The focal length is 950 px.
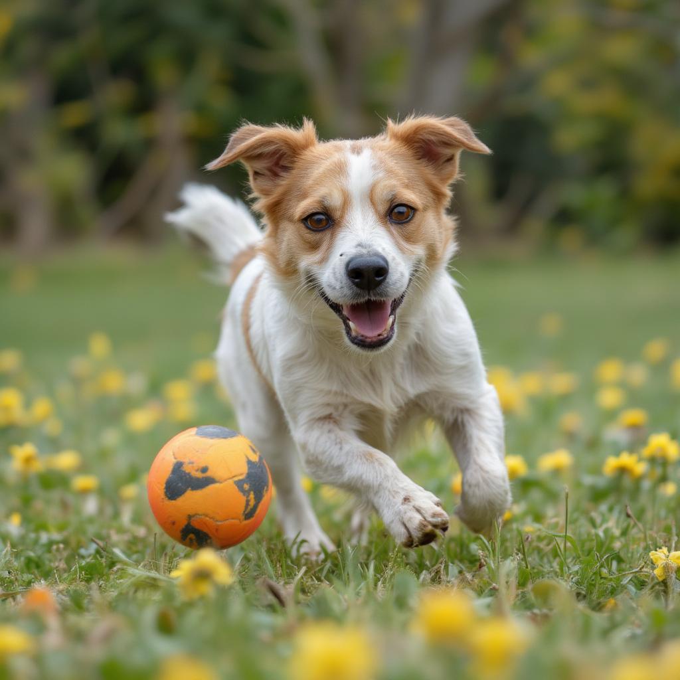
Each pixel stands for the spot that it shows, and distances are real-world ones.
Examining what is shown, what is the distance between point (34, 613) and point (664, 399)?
16.4ft

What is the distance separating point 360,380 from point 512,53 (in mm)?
19976

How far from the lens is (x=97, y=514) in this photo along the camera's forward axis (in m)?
4.17

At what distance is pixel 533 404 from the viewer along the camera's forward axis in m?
6.29

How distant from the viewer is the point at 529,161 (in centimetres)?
3200

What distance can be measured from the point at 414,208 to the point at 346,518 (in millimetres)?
1540

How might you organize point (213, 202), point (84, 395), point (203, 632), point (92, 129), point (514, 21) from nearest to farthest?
point (203, 632) < point (213, 202) < point (84, 395) < point (514, 21) < point (92, 129)

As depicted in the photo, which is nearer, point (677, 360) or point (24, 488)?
point (24, 488)

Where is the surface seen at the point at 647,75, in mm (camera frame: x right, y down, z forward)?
(7921, -6825, 24391)

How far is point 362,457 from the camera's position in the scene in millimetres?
3354

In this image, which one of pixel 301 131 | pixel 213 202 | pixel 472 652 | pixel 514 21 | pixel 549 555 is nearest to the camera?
pixel 472 652

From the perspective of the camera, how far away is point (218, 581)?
2293 mm

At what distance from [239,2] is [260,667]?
80.0ft

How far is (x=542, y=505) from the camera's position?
408 cm

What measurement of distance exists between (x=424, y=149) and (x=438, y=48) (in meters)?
16.7

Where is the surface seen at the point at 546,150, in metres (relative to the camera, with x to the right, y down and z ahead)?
(7.01, -6.43, 32.06)

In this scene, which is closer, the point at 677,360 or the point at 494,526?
the point at 494,526

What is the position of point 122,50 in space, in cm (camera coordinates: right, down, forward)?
(-594, -791, 2581)

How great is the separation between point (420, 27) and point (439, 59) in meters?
0.77

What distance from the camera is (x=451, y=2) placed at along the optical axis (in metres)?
19.3

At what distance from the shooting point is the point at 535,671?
1646 millimetres

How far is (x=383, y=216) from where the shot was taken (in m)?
3.70
